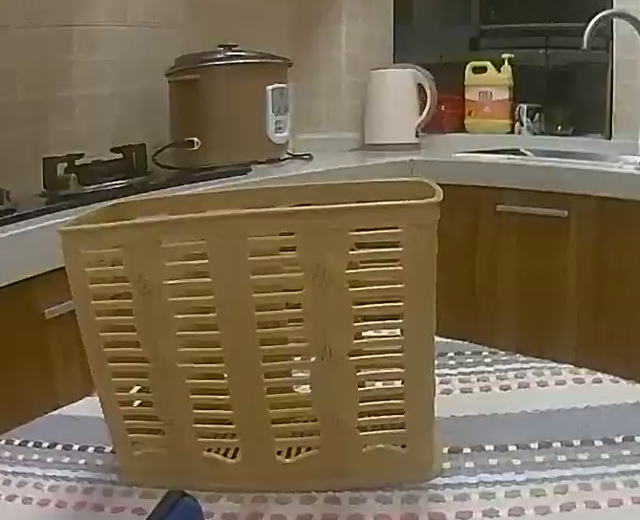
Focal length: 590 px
Using depth, how far is the spot at pixel (475, 81) from the spot at pixel (82, 200)?
Approximately 1312 mm.
The spot at pixel (261, 300) — depth?
Approximately 268 mm.
depth check: the spot at pixel (316, 385) vs the spot at pixel (82, 200), which is farther
The spot at pixel (82, 200).
How far from the camera would you say the spot at pixel (423, 350) is?
Approximately 274 mm.
Would you say the spot at pixel (225, 323) is behind the spot at pixel (462, 142), depth-wise, from the camera's view?
Nope.
Depth to the spot at pixel (475, 81), please.
Approximately 1694 mm.
